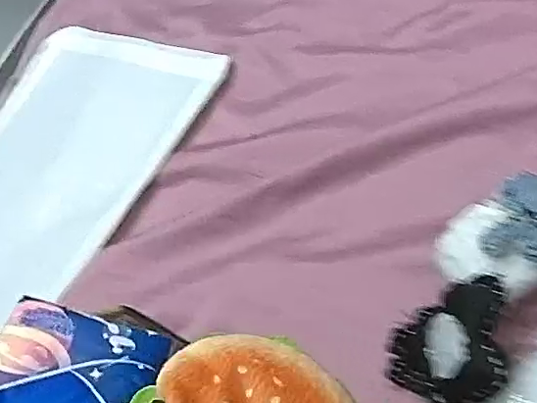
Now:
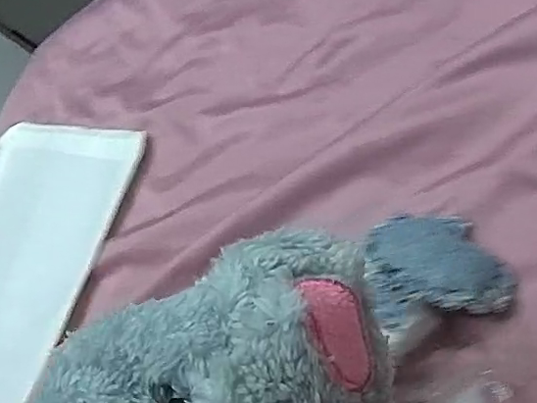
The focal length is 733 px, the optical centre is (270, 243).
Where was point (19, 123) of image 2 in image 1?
[68, 26]
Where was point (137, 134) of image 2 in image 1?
[219, 57]
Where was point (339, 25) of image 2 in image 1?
out of view
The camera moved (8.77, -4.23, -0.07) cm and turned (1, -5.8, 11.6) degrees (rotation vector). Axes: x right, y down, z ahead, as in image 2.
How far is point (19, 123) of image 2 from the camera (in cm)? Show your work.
In image 1: (68, 26)
Lens distortion: too large to triangulate
Depth ~ 68.7 cm
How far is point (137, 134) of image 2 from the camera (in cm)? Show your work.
In image 1: (219, 57)
Lens distortion: small
Corrected for the turn = (219, 57) rotated by (-1, 5.8, -11.6) degrees = (258, 78)
Parallax in x = 258 - 137 = 121 px
Pixels from centre = 258 - 270 = -12 px
Depth = (focal length * move right - pixels from centre * move ahead) / parallax = (733 * 8.77 - (-12) * (-0.07)) / 121 = (6428.41 - 0.84) / 121 = 6427.57 / 121 = 53.1 cm
